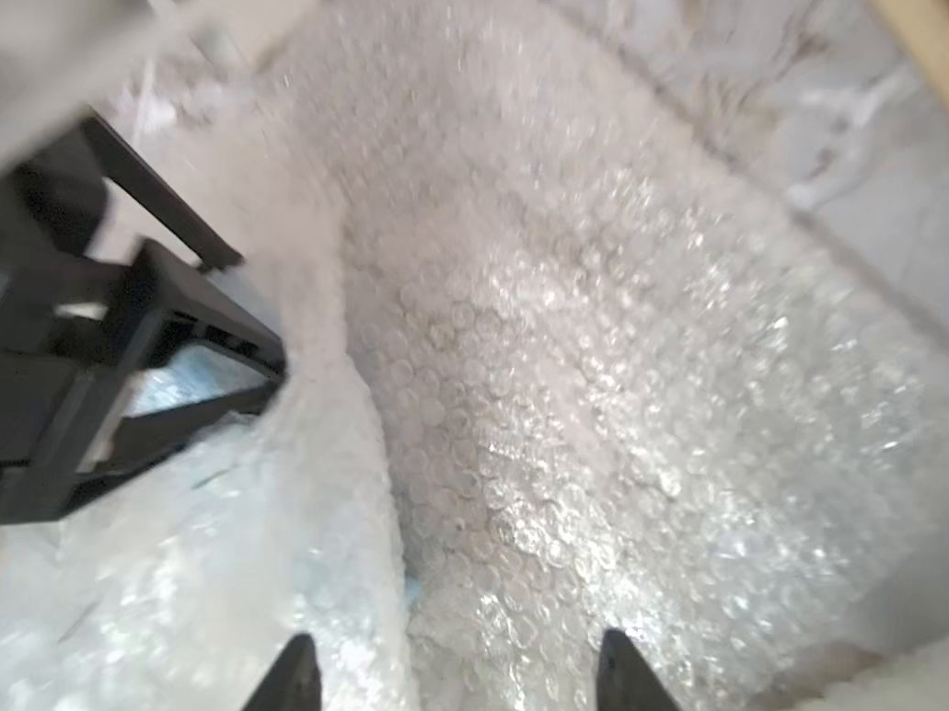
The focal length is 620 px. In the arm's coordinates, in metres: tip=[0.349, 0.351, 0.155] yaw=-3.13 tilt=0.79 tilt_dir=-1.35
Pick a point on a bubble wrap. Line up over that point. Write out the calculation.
Bubble wrap: at (682, 433)
Spot straight below the gripper: (539, 585)
Offset right in the image ~ 0.052 m
Offset up in the image ~ 0.048 m
Image right, in the arm's axes = (cos(yaw), sin(yaw)) = (cos(-3.13), sin(-3.13)) = (-1.000, -0.012)
Image up, in the arm's axes = (-sin(yaw), cos(yaw)) = (0.012, -1.000)
Move = offset right * image right + offset up * image up = 0.052 * (-1.000, -0.012) + 0.048 * (0.012, -1.000) = (-0.051, -0.049) m
New position = tip + move = (0.349, 0.351) + (-0.051, -0.049) = (0.298, 0.302) m
Distance to move = sqrt((-0.051)**2 + (-0.049)**2) = 0.071 m
Lined up already (within 0.02 m)? 0.071 >= 0.02, so no
